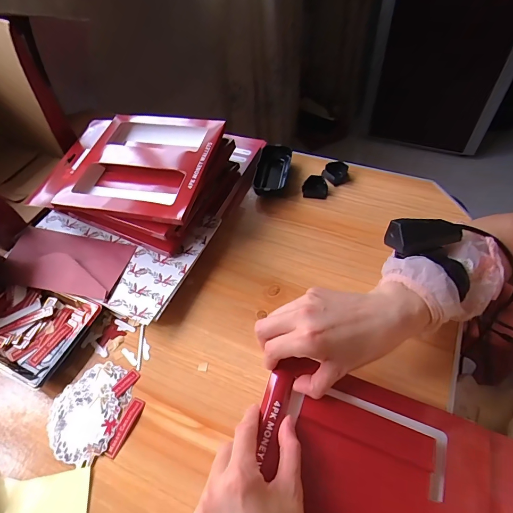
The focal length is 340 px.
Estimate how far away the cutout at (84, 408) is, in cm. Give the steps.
Opposite edges: (111, 362), (61, 462)
True size: about 12.2 cm
Size in pixels = sqrt((111 - 61)^2 + (462 - 362)^2) = 112 px
Depth = focal length * true size / size in pixels = 340 * 12.2 / 112 = 37.0 cm
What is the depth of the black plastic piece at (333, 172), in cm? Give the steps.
Opposite edges: (321, 175), (348, 175)
True size: about 4.4 cm
Size in pixels = 348 - 321 = 27 px
Depth = focal length * true size / size in pixels = 340 * 4.4 / 27 = 55.4 cm
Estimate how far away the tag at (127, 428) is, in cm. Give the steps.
Opposite edges: (140, 399), (108, 457)
True size: about 6.9 cm
Size in pixels = sqrt((140 - 108)^2 + (457 - 399)^2) = 66 px
Depth = focal length * true size / size in pixels = 340 * 6.9 / 66 = 35.5 cm
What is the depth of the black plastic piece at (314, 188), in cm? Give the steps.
Opposite edges: (301, 187), (328, 187)
True size: about 4.2 cm
Size in pixels = 328 - 301 = 27 px
Depth = focal length * true size / size in pixels = 340 * 4.2 / 27 = 52.9 cm
